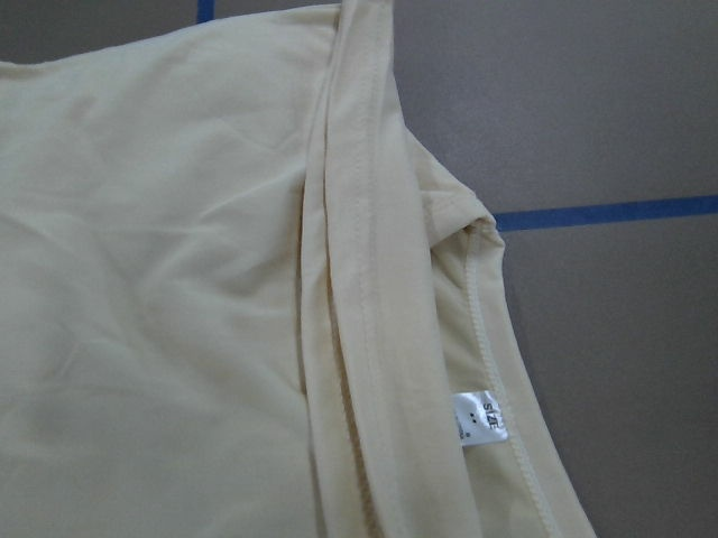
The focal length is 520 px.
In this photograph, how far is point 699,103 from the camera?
0.275 metres

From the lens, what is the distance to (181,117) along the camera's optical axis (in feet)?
0.829

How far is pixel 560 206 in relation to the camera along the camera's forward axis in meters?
0.249

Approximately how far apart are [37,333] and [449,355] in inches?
6.59

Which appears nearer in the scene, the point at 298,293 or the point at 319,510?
the point at 319,510

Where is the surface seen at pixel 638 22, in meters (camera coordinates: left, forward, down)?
(-0.162, 0.301, -0.142)

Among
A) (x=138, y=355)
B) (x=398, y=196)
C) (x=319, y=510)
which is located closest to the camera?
(x=319, y=510)

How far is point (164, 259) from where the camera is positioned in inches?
8.83

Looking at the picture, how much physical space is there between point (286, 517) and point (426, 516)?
0.048m

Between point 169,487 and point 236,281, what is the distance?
8.3 cm

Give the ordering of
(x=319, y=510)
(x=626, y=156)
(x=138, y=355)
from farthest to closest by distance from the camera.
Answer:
(x=626, y=156) → (x=138, y=355) → (x=319, y=510)

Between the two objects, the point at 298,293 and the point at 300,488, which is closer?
the point at 300,488

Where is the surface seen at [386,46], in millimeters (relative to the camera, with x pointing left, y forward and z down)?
(-13, 265, -113)

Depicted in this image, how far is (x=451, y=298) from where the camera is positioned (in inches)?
8.88

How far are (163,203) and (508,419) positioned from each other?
0.574 feet

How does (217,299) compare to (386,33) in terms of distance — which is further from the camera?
(386,33)

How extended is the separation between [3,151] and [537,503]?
0.929 feet

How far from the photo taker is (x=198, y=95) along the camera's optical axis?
0.838 feet

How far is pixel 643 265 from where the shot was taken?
0.235m

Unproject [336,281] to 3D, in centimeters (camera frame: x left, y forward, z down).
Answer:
(1.0, 21.4, 0.6)

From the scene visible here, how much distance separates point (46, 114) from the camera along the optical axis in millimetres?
256

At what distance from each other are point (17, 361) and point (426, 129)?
21.2 cm

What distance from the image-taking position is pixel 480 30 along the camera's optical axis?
0.982 feet
